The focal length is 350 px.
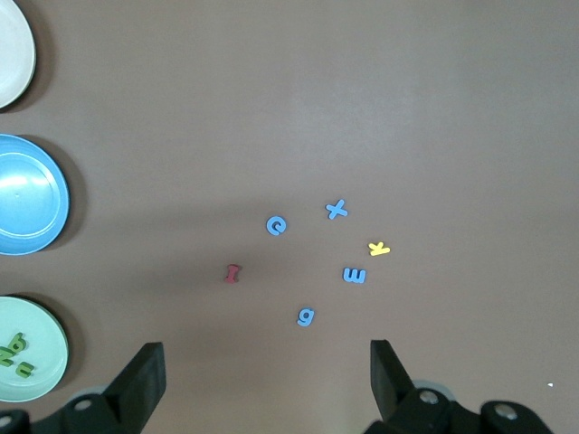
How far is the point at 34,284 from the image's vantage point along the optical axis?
0.614m

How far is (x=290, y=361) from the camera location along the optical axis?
640mm

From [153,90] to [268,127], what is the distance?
0.633 ft

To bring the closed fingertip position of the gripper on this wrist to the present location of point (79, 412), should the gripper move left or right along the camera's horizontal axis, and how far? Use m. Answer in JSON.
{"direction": "left", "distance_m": 0.050}

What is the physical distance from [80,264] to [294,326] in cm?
39.1

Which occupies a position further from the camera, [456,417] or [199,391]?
[199,391]

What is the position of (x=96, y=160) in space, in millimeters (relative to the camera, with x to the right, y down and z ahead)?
(-324, -96, 578)

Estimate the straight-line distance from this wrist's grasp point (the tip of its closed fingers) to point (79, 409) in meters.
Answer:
0.081

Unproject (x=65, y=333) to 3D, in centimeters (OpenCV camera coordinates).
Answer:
(-41.0, 20.9, 63.0)

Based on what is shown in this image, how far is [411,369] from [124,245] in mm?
562

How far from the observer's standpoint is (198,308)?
2.040 feet

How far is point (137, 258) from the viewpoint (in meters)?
0.606

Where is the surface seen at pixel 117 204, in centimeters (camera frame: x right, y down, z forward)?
(-29.5, -2.3, 59.0)

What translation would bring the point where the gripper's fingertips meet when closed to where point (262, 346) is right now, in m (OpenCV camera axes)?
(-0.041, 0.173, 0.471)

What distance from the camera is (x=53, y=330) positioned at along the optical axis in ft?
2.011

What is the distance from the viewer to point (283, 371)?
643 mm

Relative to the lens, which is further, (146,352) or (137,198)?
(137,198)

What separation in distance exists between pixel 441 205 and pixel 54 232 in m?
0.653

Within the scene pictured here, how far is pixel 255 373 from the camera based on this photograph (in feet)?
2.112

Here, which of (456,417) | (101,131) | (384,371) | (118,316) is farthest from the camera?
(118,316)

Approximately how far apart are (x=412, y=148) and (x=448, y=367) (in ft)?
1.339

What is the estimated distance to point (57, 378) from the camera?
619 mm

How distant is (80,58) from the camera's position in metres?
0.550

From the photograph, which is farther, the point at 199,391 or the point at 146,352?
the point at 199,391

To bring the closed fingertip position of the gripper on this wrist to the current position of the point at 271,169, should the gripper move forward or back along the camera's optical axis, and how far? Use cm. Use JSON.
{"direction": "forward", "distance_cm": 41.7}

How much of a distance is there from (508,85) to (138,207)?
641 mm

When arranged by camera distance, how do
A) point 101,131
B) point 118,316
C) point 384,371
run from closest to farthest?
point 384,371, point 101,131, point 118,316
